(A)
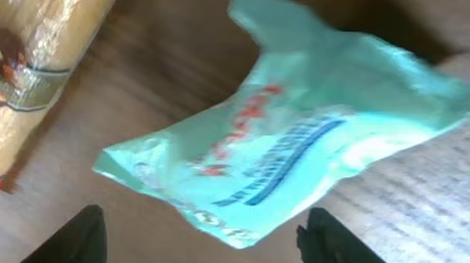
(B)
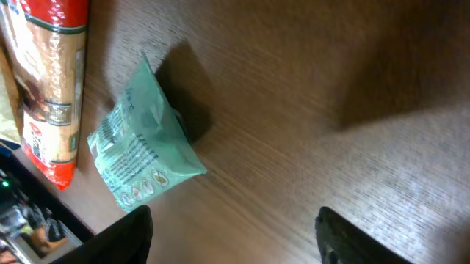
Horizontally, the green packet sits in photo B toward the left.
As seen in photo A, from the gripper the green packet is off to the right.
